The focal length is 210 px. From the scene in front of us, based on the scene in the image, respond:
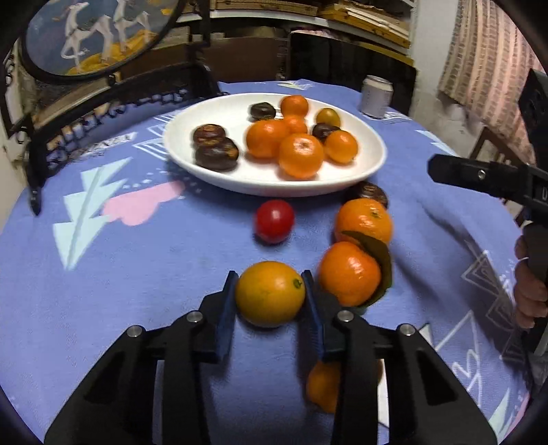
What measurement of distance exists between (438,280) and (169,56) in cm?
120.0

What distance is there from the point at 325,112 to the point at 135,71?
103.7cm

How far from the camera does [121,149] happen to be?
0.779 ft

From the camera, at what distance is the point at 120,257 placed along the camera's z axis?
132mm

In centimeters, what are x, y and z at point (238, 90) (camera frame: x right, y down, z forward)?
(-7.5, -30.6, 41.4)

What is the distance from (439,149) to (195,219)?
0.450 metres

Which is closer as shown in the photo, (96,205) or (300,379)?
(300,379)

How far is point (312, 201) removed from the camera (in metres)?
0.185

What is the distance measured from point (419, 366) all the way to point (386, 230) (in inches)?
3.55

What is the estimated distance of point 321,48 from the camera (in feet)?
5.781

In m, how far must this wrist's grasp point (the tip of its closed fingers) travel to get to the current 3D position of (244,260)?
0.024

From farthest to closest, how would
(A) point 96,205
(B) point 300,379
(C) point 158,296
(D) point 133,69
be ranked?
1. (D) point 133,69
2. (A) point 96,205
3. (C) point 158,296
4. (B) point 300,379

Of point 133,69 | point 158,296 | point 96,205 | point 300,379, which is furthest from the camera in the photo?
point 133,69

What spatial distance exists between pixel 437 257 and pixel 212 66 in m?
1.124

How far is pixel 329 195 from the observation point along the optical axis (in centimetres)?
19.1

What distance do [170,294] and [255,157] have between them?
14.7 centimetres

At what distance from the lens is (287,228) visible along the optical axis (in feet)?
0.462

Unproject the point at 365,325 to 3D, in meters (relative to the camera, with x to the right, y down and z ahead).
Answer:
(0.037, 0.040, 0.070)

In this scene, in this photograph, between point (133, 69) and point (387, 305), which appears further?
point (133, 69)

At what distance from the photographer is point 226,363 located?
9.7 centimetres

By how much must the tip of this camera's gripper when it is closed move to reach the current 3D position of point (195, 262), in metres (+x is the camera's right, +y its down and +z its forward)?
(-0.052, -0.008, 0.007)

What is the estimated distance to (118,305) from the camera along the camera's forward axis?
0.108 m

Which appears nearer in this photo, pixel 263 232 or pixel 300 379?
pixel 300 379

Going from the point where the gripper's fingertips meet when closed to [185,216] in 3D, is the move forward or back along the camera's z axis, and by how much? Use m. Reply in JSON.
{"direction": "forward", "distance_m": 0.033}

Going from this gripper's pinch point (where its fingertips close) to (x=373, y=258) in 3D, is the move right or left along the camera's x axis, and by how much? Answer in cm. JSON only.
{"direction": "right", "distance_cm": 5.7}

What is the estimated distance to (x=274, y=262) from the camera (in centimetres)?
10.9

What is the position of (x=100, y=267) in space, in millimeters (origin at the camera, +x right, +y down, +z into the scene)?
(-135, 35, 123)
